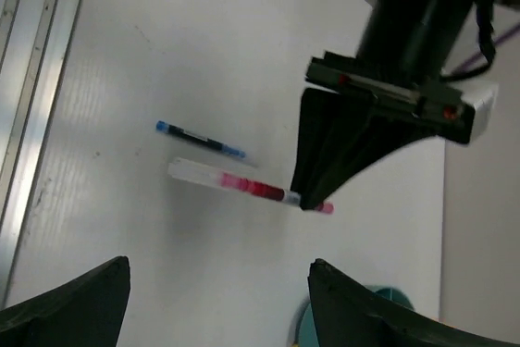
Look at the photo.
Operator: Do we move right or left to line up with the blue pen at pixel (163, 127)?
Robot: Left, as far as I can tell.
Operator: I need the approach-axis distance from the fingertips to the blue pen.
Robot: Estimated 23.9 cm.
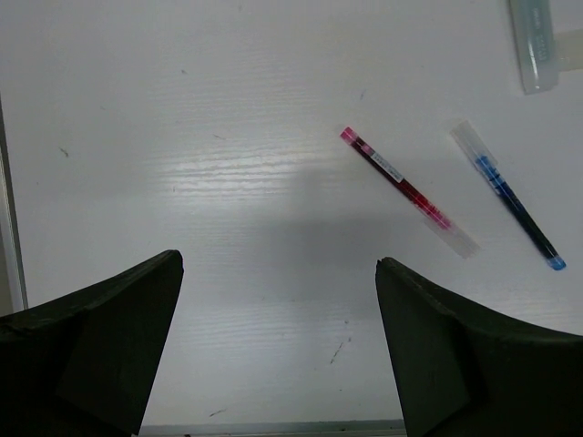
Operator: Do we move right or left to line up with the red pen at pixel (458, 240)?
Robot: Right, as far as I can tell.
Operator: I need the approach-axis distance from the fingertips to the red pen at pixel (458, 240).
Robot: Estimated 8.9 cm.
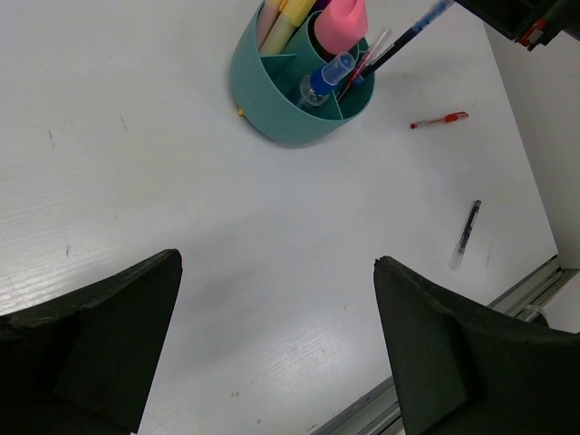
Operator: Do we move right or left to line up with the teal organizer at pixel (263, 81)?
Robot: Left, as far as I can tell.
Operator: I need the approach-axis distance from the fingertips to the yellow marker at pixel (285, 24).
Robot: Estimated 28.7 cm.
